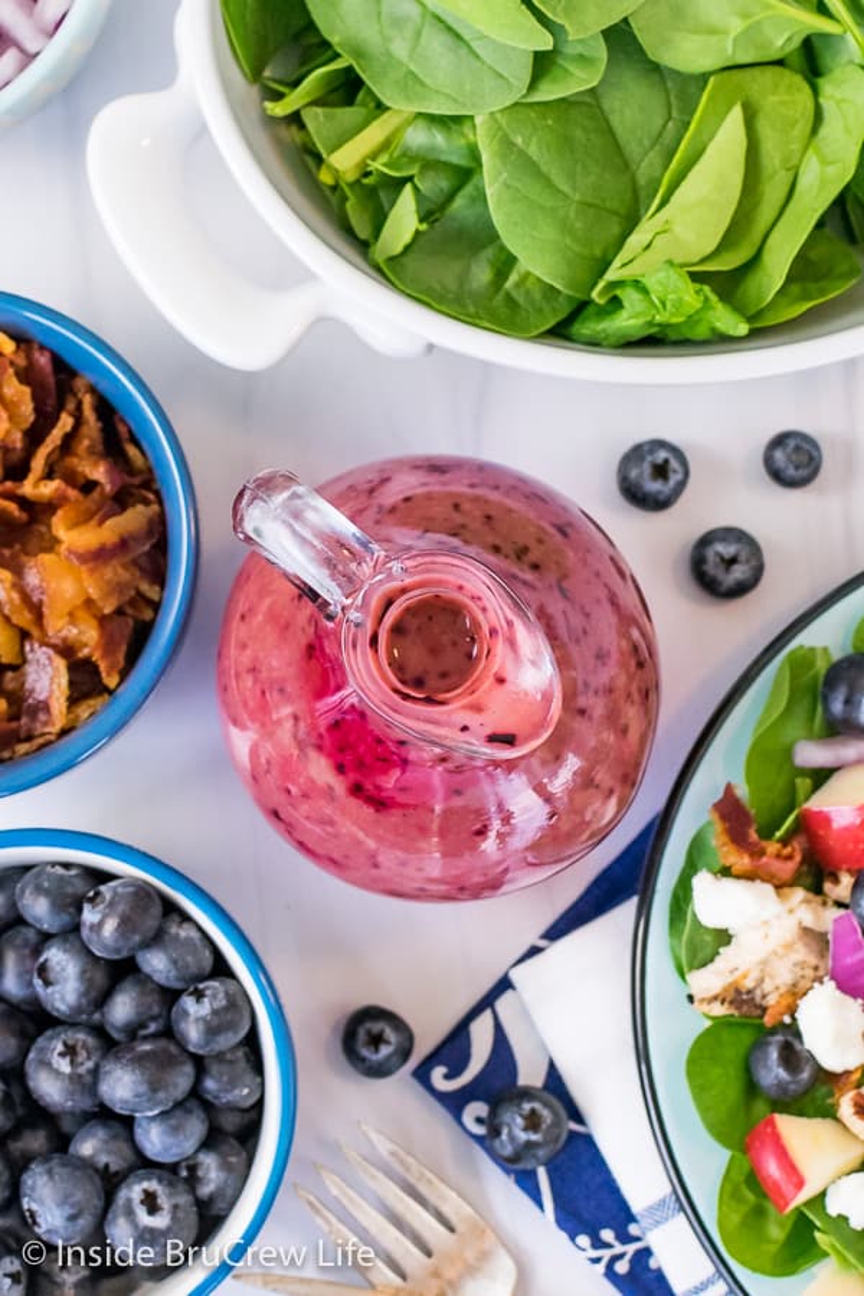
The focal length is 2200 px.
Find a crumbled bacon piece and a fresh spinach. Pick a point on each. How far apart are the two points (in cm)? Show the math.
Crumbled bacon piece: pixel (750, 844), depth ≈ 49.5 cm
Fresh spinach: pixel (765, 150), depth ≈ 45.2 cm
Gap in the image plane ≈ 14.6 cm
Depth gap = 49.5 - 45.2 = 4.3 cm
Total distance = √(gap in the image plane² + depth gap²) = √(14.6² + 4.3²) = 15.2 cm
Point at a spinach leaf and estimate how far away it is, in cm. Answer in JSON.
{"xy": [581, 167], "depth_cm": 45.1}
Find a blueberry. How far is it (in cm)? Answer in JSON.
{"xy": [146, 1077], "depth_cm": 47.0}
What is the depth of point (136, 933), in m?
0.472
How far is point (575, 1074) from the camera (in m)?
0.516
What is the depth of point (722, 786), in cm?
50.3
